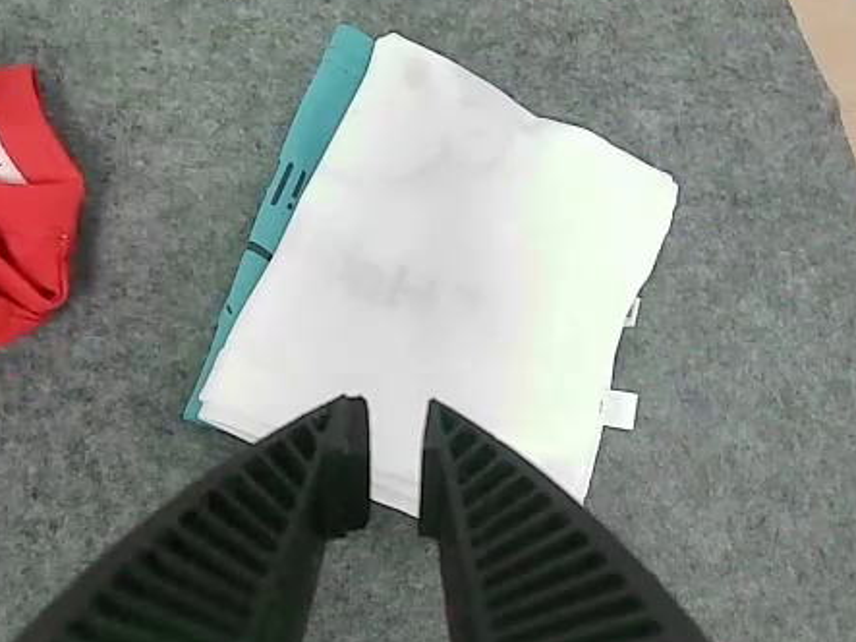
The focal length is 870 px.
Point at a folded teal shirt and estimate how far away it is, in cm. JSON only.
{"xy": [294, 145], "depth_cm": 34.1}
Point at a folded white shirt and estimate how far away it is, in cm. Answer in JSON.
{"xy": [468, 240], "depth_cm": 33.3}
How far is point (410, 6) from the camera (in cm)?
40.2
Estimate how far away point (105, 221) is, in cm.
33.4
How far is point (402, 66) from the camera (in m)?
0.332
